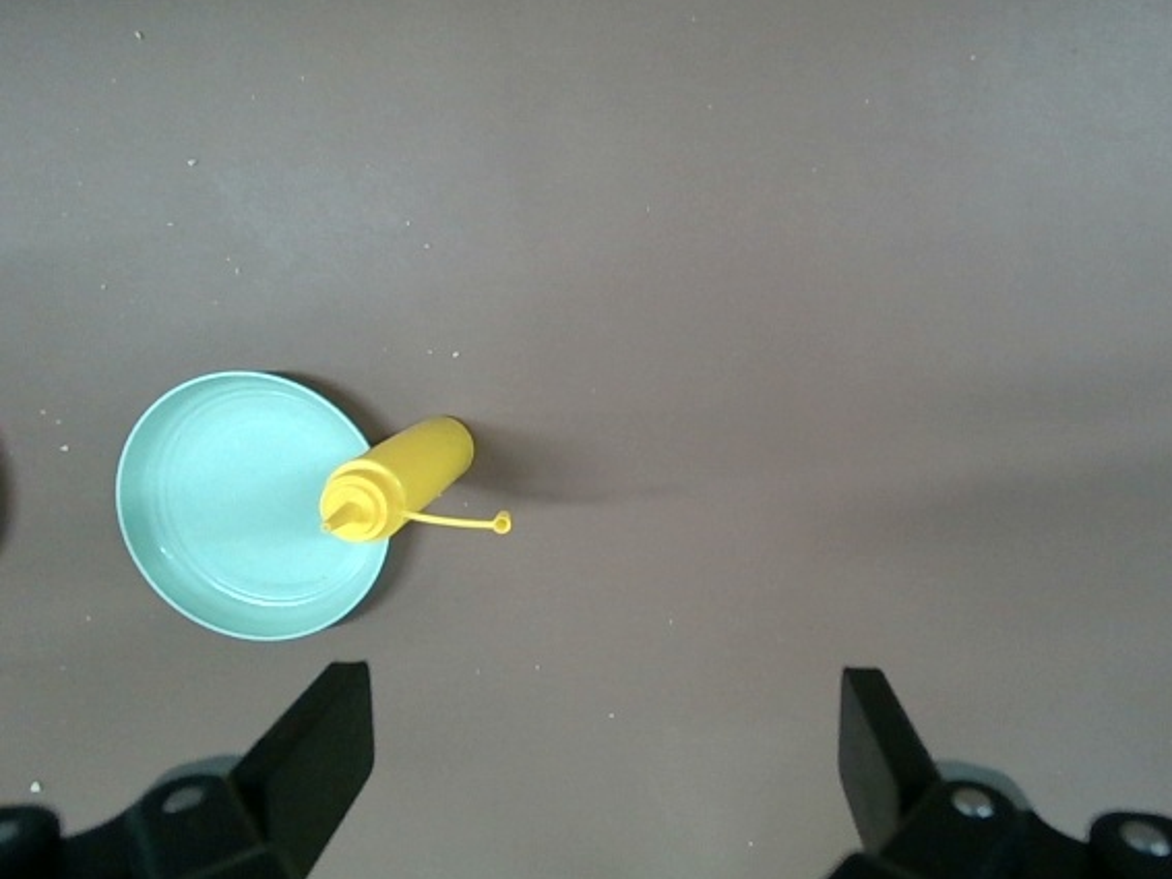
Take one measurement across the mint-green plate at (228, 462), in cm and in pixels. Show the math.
Real span ≈ 19.8 cm
Edges: (219, 372), (276, 639)
Span in the image = √((276 − 219)² + (639 − 372)²) = 273 px
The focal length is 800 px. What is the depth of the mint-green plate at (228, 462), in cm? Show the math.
Distance from the camera = focal length × real span ÷ span in the image = 800 × 19.8 ÷ 273 = 58.0 cm
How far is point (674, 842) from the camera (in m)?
0.622
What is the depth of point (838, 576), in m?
0.579
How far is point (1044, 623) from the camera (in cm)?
57.9
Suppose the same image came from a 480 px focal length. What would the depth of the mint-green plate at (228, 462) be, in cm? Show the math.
Distance from the camera = focal length × real span ÷ span in the image = 480 × 19.8 ÷ 273 = 34.8 cm
